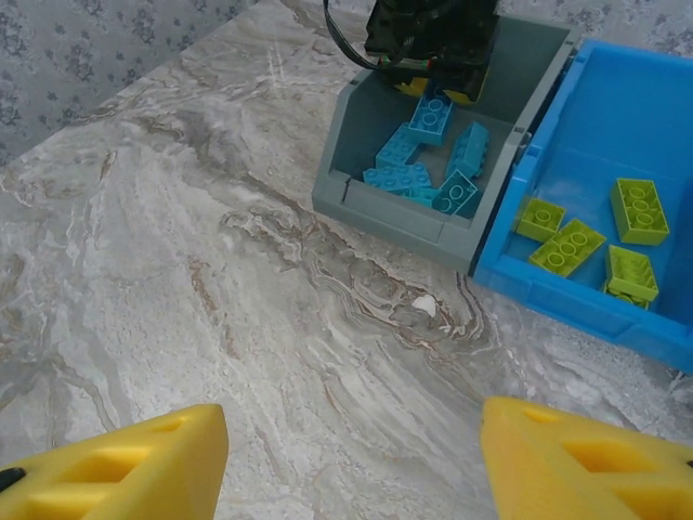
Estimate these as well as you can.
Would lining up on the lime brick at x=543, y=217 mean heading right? Yes.
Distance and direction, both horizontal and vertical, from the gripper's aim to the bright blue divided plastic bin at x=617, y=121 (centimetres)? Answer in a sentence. Centering the claw on the bright blue divided plastic bin at x=617, y=121 means moving it 26.3 cm to the right and 2.0 cm up.
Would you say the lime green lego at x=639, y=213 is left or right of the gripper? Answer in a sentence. From the hand's current position, the lime green lego at x=639, y=213 is to the right.
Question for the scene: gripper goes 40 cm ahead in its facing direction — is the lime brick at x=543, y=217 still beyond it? No.
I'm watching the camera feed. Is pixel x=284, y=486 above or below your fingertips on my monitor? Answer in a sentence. In the picture, pixel x=284, y=486 is below the fingertips.
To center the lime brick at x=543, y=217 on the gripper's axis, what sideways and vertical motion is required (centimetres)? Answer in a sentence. The sideways and vertical offset from the gripper's axis to the lime brick at x=543, y=217 is 17.7 cm to the right and 5.5 cm down.
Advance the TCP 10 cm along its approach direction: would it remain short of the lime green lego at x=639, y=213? Yes.
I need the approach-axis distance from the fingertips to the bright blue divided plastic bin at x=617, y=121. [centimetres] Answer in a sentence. Ignoring sideways offset, the bright blue divided plastic bin at x=617, y=121 is ahead of the fingertips along the gripper's pointing direction by 35.6 cm.
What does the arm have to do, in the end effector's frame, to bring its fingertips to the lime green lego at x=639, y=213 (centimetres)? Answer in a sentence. Measured from the fingertips in the end effector's frame, the lime green lego at x=639, y=213 lies 25.8 cm to the right, 4.9 cm down and 28.3 cm forward.
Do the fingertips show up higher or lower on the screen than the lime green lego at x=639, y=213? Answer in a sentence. The fingertips are lower in the image.
